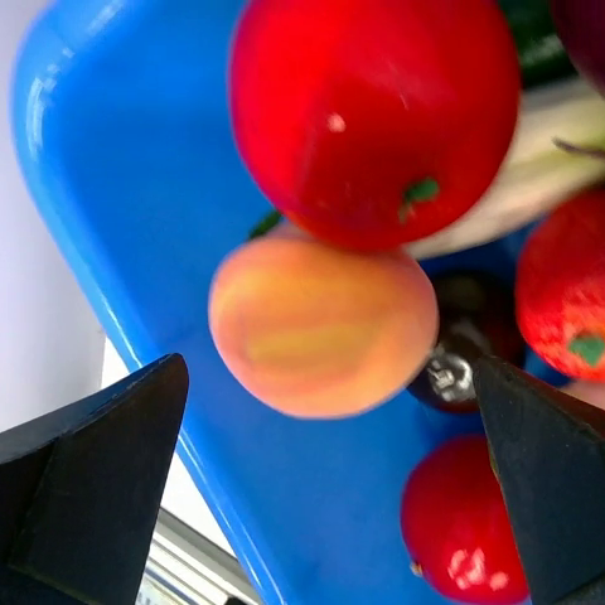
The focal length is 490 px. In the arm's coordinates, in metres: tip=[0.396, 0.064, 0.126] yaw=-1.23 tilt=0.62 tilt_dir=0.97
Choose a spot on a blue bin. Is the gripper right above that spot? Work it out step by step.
Blue bin: at (144, 192)
Going straight down, the gripper lands at: (335, 369)
Gap right in the picture ≈ -0.084 m
Gap up in the picture ≈ 0.045 m
Picture right, in the arm's axes = (cos(yaw), sin(yaw)) = (cos(-1.23), sin(-1.23)) = (0.334, -0.942)
Picture up, in the arm's axes = (-sin(yaw), cos(yaw)) = (0.942, 0.334)
Move = gap right × picture right + gap up × picture up = -0.084 × (0.334, -0.942) + 0.045 × (0.942, 0.334) = (0.014, 0.094) m
New position = tip + move = (0.396, 0.064) + (0.014, 0.094) = (0.410, 0.158) m
Length of the move = √(0.014² + 0.094²) = 0.095 m
Lined up (within 0.02 m)? 0.095 ≥ 0.02, so no
